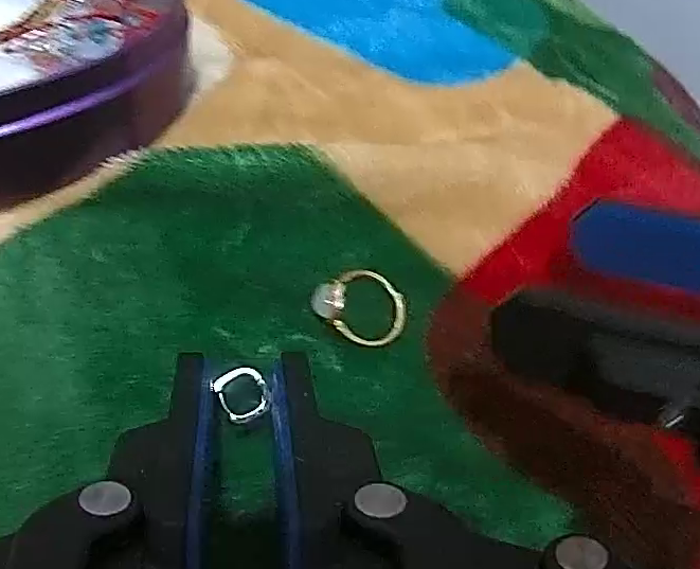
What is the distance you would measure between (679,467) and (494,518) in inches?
2.27

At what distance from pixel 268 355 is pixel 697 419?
0.089 meters

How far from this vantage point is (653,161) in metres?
0.202

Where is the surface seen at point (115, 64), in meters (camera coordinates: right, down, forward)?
(-0.054, -0.052, 0.140)

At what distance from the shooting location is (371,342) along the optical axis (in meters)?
0.149

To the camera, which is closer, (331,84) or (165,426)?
(165,426)

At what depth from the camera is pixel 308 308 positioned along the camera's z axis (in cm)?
14.9

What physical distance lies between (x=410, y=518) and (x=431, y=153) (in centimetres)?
11.4

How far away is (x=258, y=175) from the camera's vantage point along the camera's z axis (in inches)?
6.13

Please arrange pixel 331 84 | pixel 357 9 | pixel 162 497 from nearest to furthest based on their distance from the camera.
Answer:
pixel 162 497 < pixel 331 84 < pixel 357 9

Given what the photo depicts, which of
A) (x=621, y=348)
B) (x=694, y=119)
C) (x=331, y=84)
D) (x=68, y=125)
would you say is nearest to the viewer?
(x=621, y=348)

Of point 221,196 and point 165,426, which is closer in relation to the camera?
point 165,426

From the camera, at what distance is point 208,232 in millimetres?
151

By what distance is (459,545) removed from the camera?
0.250ft

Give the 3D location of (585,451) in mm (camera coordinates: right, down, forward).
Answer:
(58, 41, 148)

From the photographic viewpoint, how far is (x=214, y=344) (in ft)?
0.459

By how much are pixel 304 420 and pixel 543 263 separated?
0.092 m

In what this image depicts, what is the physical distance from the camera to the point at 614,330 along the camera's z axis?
0.106 metres

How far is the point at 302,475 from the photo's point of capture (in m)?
0.091

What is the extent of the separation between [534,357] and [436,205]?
0.198ft

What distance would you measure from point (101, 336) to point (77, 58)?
2.56 inches

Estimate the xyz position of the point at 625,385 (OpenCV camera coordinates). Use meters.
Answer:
(0.046, 0.017, 0.101)
